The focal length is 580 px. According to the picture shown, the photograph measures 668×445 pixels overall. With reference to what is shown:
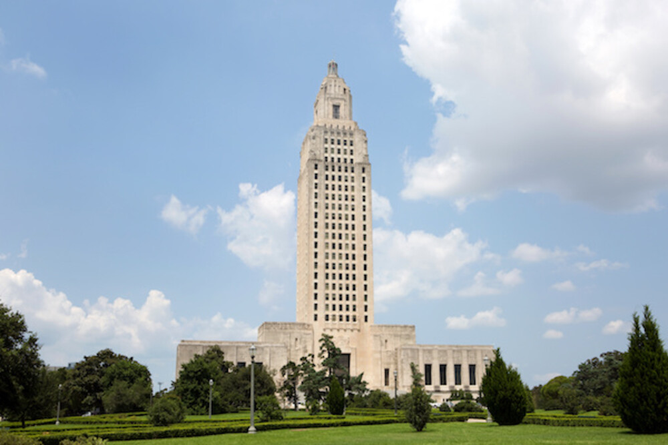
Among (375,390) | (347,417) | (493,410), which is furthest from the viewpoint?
(375,390)

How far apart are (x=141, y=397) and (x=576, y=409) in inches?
1837

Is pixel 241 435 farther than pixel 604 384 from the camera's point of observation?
No

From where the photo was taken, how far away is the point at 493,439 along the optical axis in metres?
22.3

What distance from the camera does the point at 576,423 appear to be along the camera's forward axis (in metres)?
30.7

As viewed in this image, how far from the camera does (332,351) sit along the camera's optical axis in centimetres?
7856

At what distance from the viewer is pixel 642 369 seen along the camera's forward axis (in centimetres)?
2350

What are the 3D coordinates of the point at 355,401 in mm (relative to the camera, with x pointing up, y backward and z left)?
(-20460, -66125, -2396)

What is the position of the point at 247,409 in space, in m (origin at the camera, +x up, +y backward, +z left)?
(-21.34, -66.25, 9.87)

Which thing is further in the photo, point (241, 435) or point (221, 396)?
point (221, 396)

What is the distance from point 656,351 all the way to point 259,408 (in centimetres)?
2291

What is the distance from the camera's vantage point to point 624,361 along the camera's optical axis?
79.4 feet

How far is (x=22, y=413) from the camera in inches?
1523

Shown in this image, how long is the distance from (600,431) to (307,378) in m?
50.9

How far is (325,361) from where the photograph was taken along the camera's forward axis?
76.2 metres

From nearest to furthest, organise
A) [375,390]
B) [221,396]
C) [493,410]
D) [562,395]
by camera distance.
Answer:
[493,410] < [562,395] < [221,396] < [375,390]

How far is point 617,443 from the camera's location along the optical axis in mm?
19484

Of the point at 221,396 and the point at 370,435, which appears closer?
the point at 370,435

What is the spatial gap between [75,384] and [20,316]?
3914 centimetres

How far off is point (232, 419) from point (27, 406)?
1368cm

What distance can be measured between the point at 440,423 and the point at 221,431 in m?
13.7

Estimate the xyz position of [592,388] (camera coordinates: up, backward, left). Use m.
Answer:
(-16.94, -59.16, -26.37)

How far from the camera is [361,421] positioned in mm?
35781
